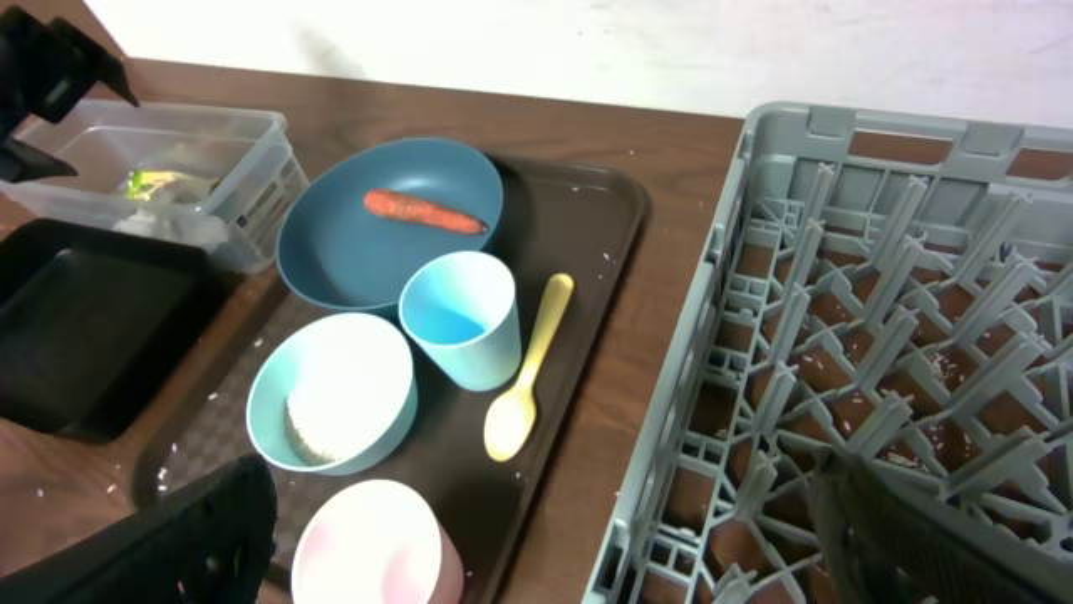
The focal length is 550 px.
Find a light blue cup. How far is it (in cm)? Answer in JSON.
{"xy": [456, 302], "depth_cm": 39.4}
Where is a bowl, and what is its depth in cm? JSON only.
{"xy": [352, 252], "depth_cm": 51.2}
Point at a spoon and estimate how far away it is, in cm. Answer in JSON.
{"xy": [512, 411], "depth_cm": 38.4}
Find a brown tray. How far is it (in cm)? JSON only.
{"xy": [575, 207], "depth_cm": 50.3}
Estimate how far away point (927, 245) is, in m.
0.410
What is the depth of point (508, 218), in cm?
50.9
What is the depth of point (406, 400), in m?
0.363
